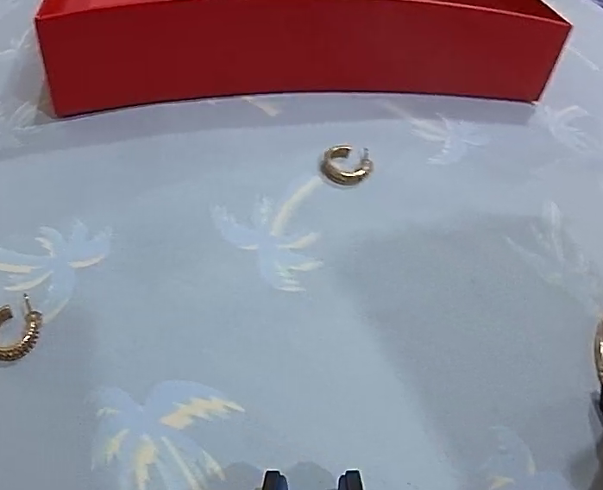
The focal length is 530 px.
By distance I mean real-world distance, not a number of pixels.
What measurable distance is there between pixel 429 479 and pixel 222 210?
111 millimetres

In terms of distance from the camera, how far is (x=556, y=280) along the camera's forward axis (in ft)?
0.591

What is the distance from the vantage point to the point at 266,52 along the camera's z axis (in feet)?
0.703

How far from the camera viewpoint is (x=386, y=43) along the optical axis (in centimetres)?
22.1

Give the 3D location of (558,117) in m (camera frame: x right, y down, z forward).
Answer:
(0.137, -0.074, 0.260)

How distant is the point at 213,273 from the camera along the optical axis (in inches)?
6.49

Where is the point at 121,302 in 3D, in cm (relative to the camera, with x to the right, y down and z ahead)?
(-5.5, 1.6, 15.4)

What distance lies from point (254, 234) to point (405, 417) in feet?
0.255

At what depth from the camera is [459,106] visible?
0.246 meters

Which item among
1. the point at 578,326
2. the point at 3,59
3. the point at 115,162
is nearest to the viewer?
the point at 578,326

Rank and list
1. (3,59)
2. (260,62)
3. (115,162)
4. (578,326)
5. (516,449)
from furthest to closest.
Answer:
(3,59) > (260,62) > (115,162) > (578,326) > (516,449)

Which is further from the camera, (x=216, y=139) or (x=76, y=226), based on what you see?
(x=216, y=139)

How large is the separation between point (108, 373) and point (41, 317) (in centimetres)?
3.1

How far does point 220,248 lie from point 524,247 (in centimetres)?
11.1

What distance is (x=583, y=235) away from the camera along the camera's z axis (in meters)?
0.199

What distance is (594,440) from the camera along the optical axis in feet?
0.453

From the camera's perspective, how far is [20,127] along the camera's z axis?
0.209 m

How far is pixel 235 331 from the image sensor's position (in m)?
0.152

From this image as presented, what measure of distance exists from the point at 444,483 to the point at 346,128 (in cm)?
14.9

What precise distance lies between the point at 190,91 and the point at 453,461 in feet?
0.586

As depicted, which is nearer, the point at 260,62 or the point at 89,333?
the point at 89,333

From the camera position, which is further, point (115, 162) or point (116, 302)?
point (115, 162)

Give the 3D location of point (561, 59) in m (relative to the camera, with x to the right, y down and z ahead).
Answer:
(0.171, -0.133, 0.314)
